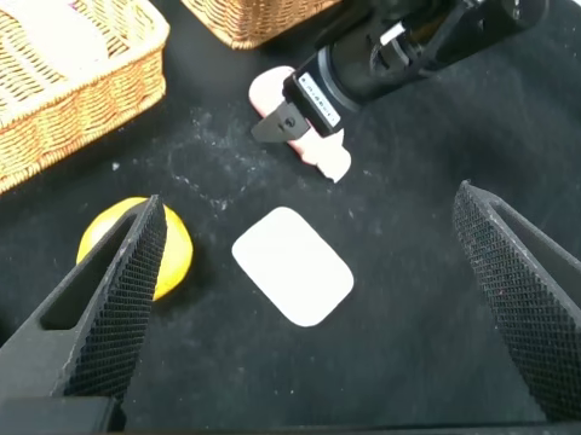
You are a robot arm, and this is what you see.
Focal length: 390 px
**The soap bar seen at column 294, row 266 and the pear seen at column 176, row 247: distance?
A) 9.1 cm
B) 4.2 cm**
A)

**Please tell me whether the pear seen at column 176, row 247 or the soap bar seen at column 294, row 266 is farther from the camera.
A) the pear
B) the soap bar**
B)

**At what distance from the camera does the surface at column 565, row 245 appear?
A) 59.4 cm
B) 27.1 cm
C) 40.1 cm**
C)

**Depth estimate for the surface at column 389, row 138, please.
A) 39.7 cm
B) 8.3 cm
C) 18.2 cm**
A)

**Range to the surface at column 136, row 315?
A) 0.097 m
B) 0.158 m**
A)

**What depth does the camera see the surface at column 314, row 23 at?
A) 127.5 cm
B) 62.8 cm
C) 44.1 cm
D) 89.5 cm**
C)

